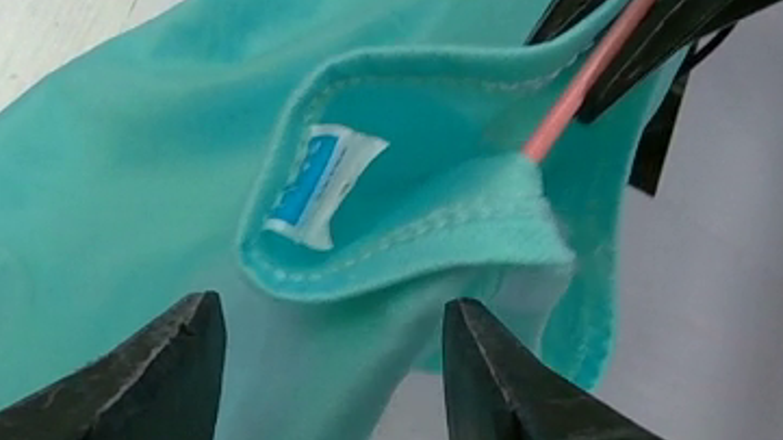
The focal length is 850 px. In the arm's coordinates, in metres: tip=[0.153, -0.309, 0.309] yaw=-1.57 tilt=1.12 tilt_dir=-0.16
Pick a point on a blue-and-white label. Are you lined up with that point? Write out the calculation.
Blue-and-white label: pixel (324, 178)
Spot straight below the gripper: (321, 317)
Offset right in the picture ≈ 0.001 m
Offset up in the picture ≈ 0.027 m
Picture right, in the arm's axes = (cos(yaw), sin(yaw)) = (cos(-1.57), sin(-1.57)) = (0.001, -1.000)
Picture up, in the arm's axes = (-sin(yaw), cos(yaw)) = (1.000, 0.001)
Move = offset right × picture right + offset up × picture up = 0.001 × (0.001, -1.000) + 0.027 × (1.000, 0.001) = (0.027, -0.001) m
New position = tip + move = (0.153, -0.309) + (0.027, -0.001) = (0.180, -0.310) m
Distance to move = √(0.027² + (-0.001)²) = 0.027 m
Lined up (within 0.02 m)? 0.027 ≥ 0.02, so no
